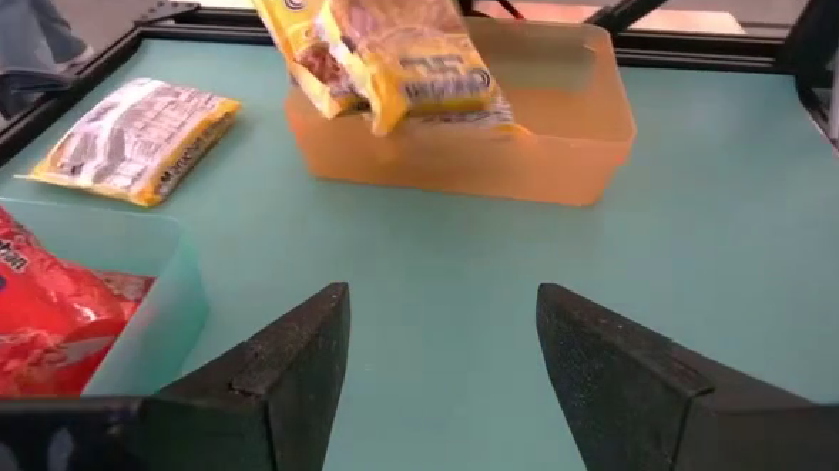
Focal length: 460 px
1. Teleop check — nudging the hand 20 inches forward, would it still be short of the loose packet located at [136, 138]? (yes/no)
No
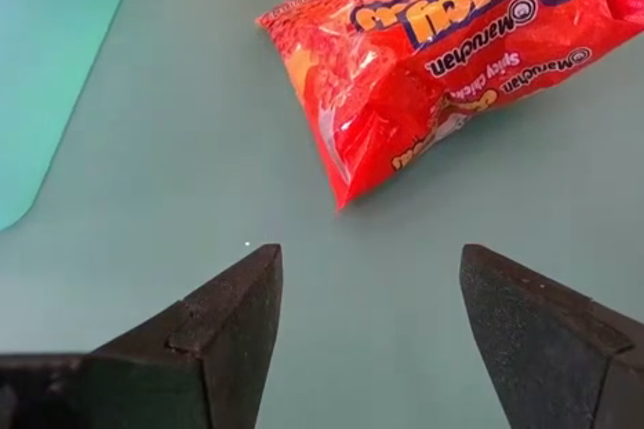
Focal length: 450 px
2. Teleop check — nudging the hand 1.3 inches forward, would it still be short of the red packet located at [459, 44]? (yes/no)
Yes
